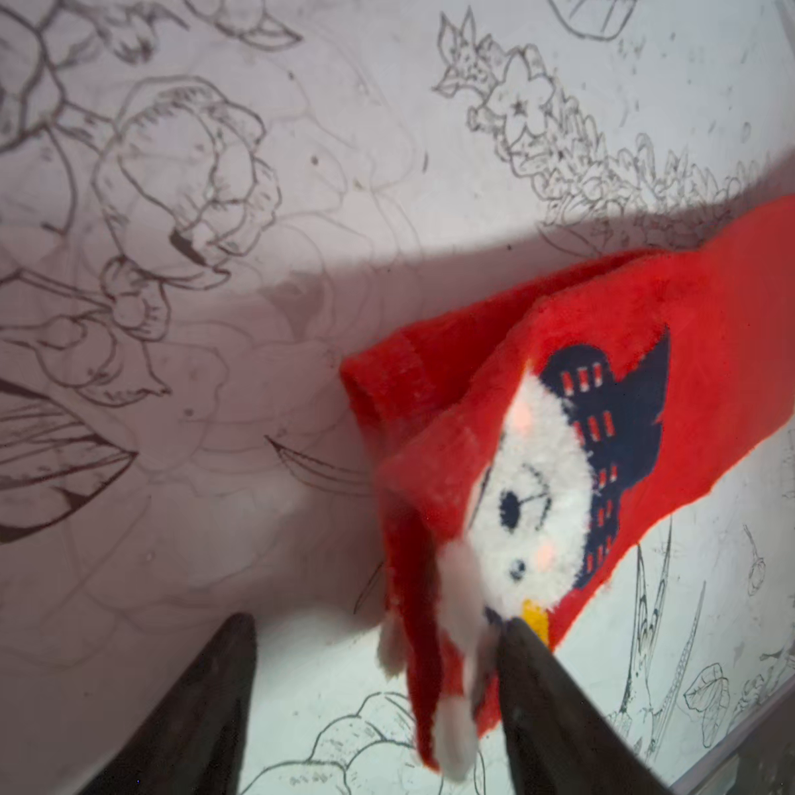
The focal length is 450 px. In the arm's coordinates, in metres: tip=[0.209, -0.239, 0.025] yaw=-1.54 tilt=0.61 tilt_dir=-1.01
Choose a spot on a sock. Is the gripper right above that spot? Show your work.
Sock: at (556, 412)
Where the gripper would land: (346, 600)
Offset right in the picture: about 0.036 m
Offset up in the picture: about 0.045 m
Picture right, in the arm's axes = (cos(yaw), sin(yaw)) = (cos(-1.54), sin(-1.54)) = (0.031, -1.000)
Picture up, in the arm's axes = (-sin(yaw), cos(yaw)) = (1.000, 0.031)
Move = offset right * picture right + offset up * picture up = 0.036 * (0.031, -1.000) + 0.045 * (1.000, 0.031) = (0.046, -0.035) m
Goal = tip + move = (0.209, -0.239) + (0.046, -0.035) = (0.255, -0.274) m
Distance to move = sqrt(0.046^2 + (-0.035)^2) = 0.058 m
Lined up (within 0.02 m)? 0.058 >= 0.02, so no
